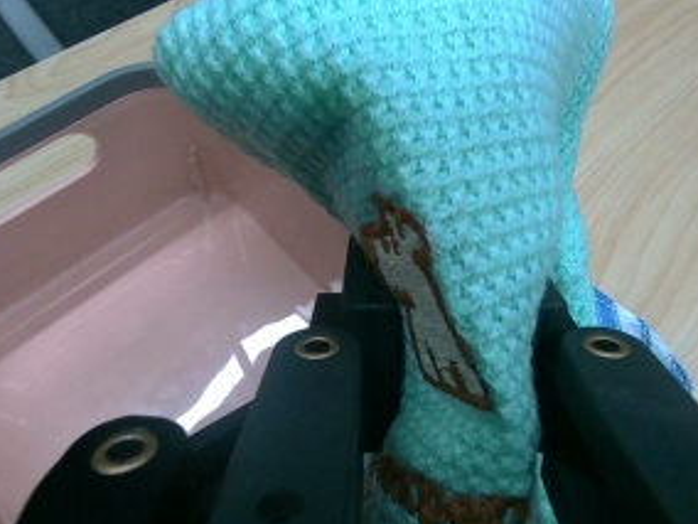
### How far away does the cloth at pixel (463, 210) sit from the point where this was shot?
2.9 inches

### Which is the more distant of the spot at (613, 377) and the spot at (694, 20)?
the spot at (694, 20)

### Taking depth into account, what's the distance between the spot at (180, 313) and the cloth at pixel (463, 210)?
9.3 inches

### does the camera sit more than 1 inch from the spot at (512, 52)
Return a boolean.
true

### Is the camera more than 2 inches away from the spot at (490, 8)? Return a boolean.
true

